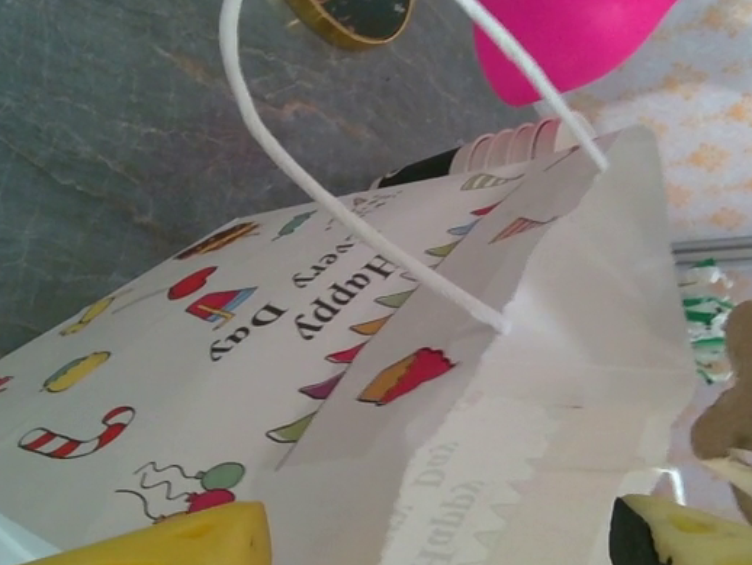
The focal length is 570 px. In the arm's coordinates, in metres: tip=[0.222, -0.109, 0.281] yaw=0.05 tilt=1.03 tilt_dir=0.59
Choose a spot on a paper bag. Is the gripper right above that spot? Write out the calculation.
Paper bag: at (122, 421)
Where the gripper would land: (229, 473)
Error right in the image ≈ 0.003 m
Error up in the image ≈ 0.006 m
Image right, in the arm's axes = (cos(yaw), sin(yaw)) = (cos(0.05), sin(0.05)) = (0.999, 0.050)
Image up, in the arm's axes = (-sin(yaw), cos(yaw)) = (-0.050, 0.999)
Move = error right · image right + error up · image up = 0.003 · (0.999, 0.050) + 0.006 · (-0.050, 0.999) = (0.003, 0.006) m
New position = tip + move = (0.222, -0.109) + (0.003, 0.006) = (0.225, -0.103) m
Distance to move = √(0.003² + 0.006²) = 0.007 m
Lined up (within 0.02 m)? 0.007 < 0.02, so yes
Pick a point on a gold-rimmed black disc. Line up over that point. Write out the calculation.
Gold-rimmed black disc: at (354, 5)
Where the gripper would land: (229, 473)
Error right in the image ≈ 0.244 m
Error up in the image ≈ 0.278 m
Image right, in the arm's axes = (cos(yaw), sin(yaw)) = (cos(0.05), sin(0.05)) = (0.999, 0.050)
Image up, in the arm's axes = (-sin(yaw), cos(yaw)) = (-0.050, 0.999)
Move = error right · image right + error up · image up = 0.244 · (0.999, 0.050) + 0.278 · (-0.050, 0.999) = (0.230, 0.290) m
New position = tip + move = (0.222, -0.109) + (0.230, 0.290) = (0.452, 0.181) m
Distance to move = √(0.230² + 0.290²) = 0.370 m
Lined up before the move (within 0.02 m)? 0.370 ≥ 0.02, so no
